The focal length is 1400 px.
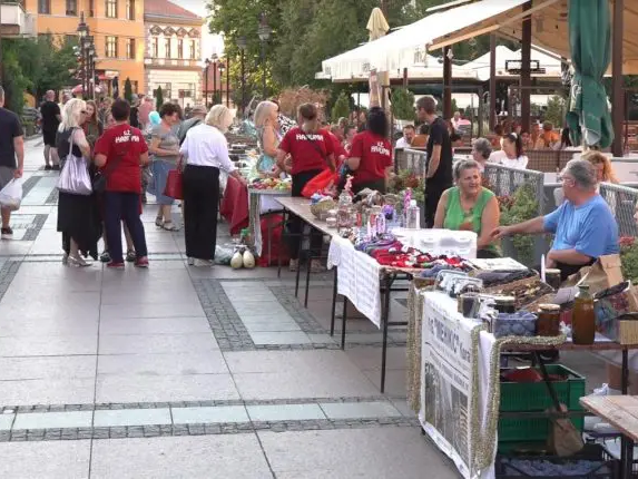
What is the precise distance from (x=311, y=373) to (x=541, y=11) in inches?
477

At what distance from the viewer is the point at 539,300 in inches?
261

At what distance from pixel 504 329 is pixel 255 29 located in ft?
188

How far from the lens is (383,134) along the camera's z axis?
1391 cm

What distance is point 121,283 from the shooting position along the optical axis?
1371 cm

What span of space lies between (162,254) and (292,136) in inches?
106

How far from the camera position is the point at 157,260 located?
51.5ft

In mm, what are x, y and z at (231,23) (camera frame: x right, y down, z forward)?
(-4152, -10177, 66158)

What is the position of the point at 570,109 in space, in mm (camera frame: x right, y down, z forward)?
(2558, -1319, 14139)

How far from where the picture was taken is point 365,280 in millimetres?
8948

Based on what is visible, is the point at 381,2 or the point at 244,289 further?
the point at 381,2

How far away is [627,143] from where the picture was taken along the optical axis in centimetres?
2452

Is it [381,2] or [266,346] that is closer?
[266,346]

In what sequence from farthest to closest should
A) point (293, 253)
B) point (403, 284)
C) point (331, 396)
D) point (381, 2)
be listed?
point (381, 2) > point (293, 253) > point (403, 284) > point (331, 396)

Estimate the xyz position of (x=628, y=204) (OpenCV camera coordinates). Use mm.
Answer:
(2311, -262, 10371)

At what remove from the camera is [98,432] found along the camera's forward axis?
754 centimetres

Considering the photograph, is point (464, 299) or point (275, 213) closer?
point (464, 299)

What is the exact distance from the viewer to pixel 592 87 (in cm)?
1371

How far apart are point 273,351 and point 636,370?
353 cm

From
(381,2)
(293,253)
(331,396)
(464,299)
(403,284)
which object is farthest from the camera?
(381,2)

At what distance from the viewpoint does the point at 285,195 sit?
14916 mm

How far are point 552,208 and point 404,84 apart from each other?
16740mm

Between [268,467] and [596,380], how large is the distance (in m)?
2.87
